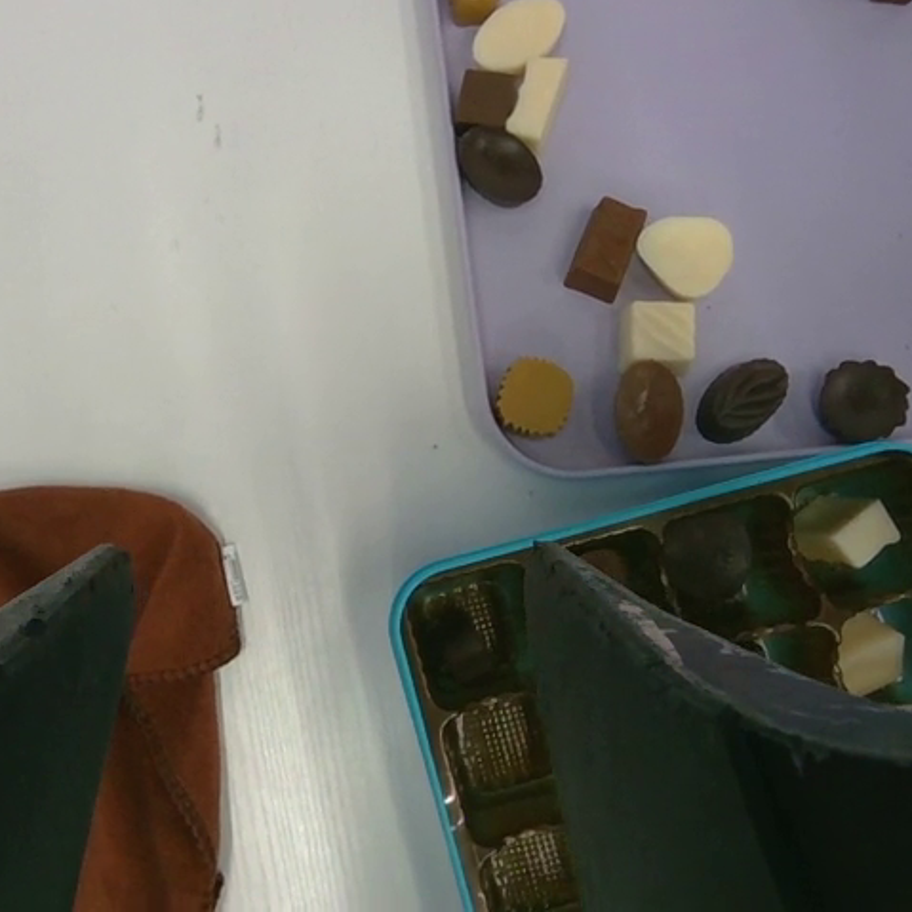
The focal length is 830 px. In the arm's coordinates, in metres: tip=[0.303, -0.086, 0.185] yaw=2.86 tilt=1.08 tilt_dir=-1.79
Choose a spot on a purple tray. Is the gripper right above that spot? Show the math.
Purple tray: pixel (819, 120)
Going straight down, the gripper lands at: (381, 592)
Gap right in the picture ≈ 0.179 m
Gap up in the picture ≈ 0.184 m
Picture right, in the arm's axes = (cos(yaw), sin(yaw)) = (cos(2.86), sin(2.86)) = (-0.961, 0.278)
Picture up, in the arm's axes = (-sin(yaw), cos(yaw)) = (-0.278, -0.961)
Move = gap right * picture right + gap up * picture up = 0.179 * (-0.961, 0.278) + 0.184 * (-0.278, -0.961) = (-0.223, -0.127) m
New position = tip + move = (0.303, -0.086) + (-0.223, -0.127) = (0.080, -0.213) m
Length of the move = sqrt((-0.223)^2 + (-0.127)^2) = 0.257 m
Lined up (within 0.02 m)? 0.257 >= 0.02, so no
